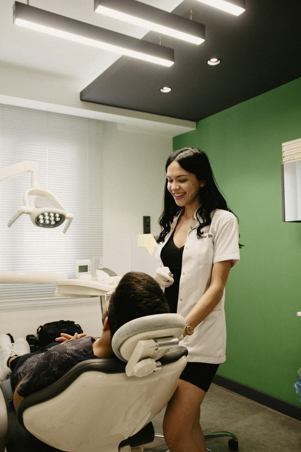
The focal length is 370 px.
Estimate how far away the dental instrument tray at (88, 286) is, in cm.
217.8
